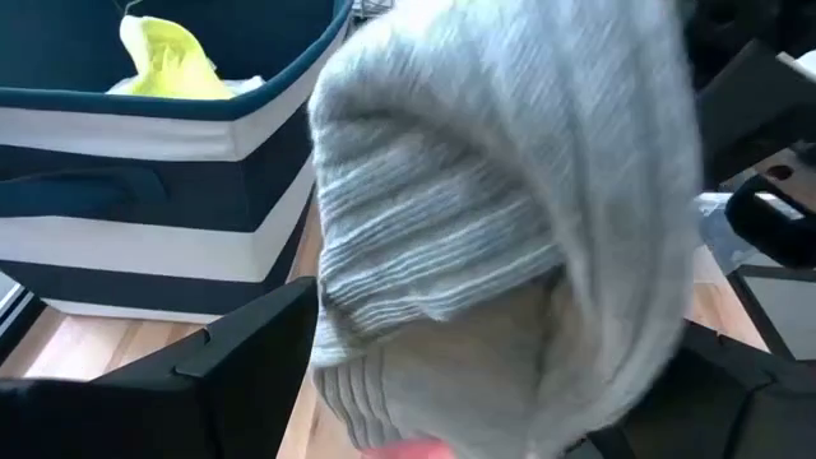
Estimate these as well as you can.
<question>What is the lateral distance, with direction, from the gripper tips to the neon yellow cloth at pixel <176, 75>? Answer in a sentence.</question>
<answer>The lateral move that lines the hand up with the neon yellow cloth at pixel <176, 75> is 239 millimeters to the left.</answer>
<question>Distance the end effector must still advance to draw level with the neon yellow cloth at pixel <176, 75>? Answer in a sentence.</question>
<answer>Depth-wise, along the approach, the neon yellow cloth at pixel <176, 75> lies in front of the fingers by 327 millimeters.</answer>
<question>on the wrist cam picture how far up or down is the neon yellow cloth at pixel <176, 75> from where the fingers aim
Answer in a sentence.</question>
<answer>Viewed through the wrist-mounted camera, the neon yellow cloth at pixel <176, 75> is displaced vertically from the gripper's boresight by 63 millimeters up.</answer>
